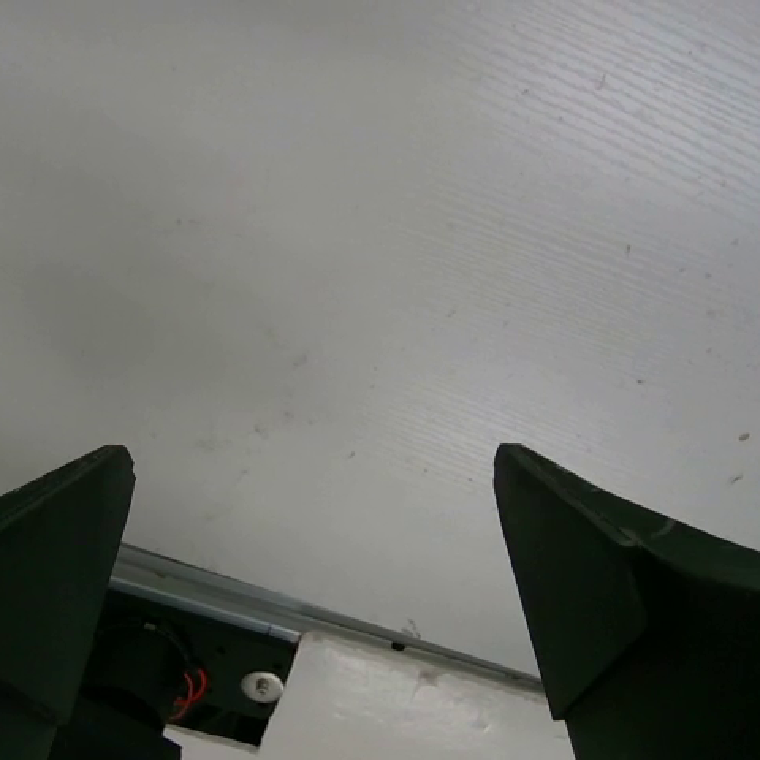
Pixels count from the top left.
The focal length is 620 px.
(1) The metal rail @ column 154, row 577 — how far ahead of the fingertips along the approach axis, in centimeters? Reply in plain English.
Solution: The fingertips would draw even with the metal rail @ column 154, row 577 after a forward move of 8.0 cm.
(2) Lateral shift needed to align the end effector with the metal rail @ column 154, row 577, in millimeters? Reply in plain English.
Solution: The horizontal offset in the image from the tool tip to the metal rail @ column 154, row 577 is 112 mm left.
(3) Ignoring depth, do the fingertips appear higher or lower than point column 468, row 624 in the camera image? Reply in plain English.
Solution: The fingertips are higher in the camera image.
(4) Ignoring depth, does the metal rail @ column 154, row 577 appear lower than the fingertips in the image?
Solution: Yes.
